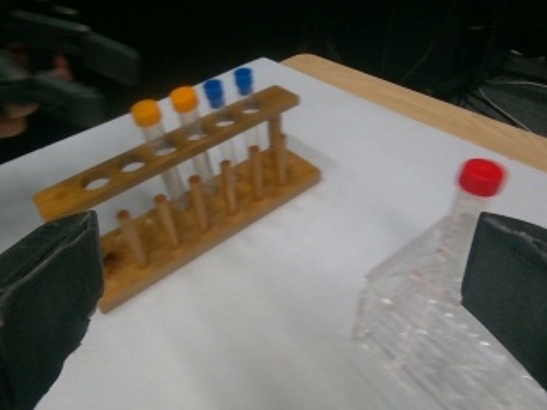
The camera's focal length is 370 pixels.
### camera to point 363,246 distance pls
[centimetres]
33 centimetres

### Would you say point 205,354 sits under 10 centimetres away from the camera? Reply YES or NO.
NO

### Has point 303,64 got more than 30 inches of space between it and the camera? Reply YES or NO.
NO

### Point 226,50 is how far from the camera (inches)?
52 inches

